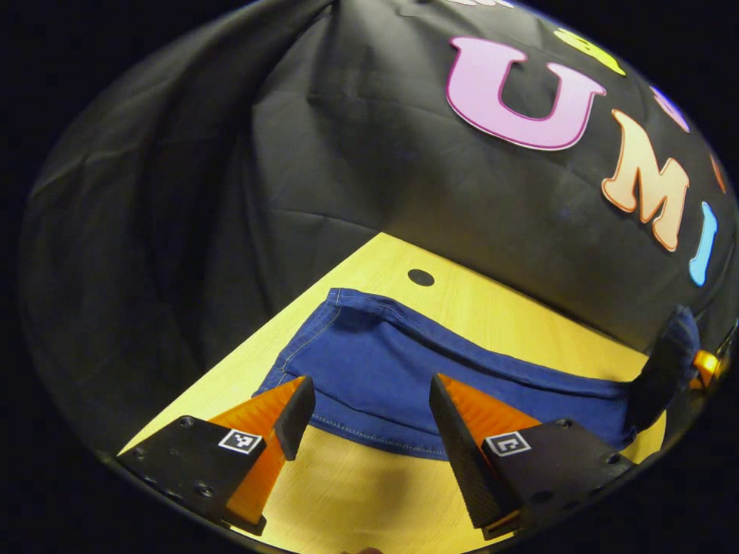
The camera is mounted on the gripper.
What's the depth to pixel 346,165, in centimeters? Digits only.
Answer: 46.4
Can you tell how far pixel 550,294 is from the camera, in centimeters? Digits only.
Answer: 44.8
Compute the depth of pixel 526,288 in camera coordinates. Report lengths in centimeters. Digits only.
Answer: 47.3
Please tell me the depth of pixel 389,108 as seen from the camera. Report lengths in centimeters. Digits only.
Answer: 36.8
Need depth of pixel 440,455 from the camera. Report lengths in centimeters. Digits only.
Answer: 17.6
In this picture, how far from the camera is pixel 523,315, in centimeters? Digits only.
Answer: 42.8
Estimate depth: pixel 390,187. Report lengths in centimeters. Digits only.
Answer: 46.5
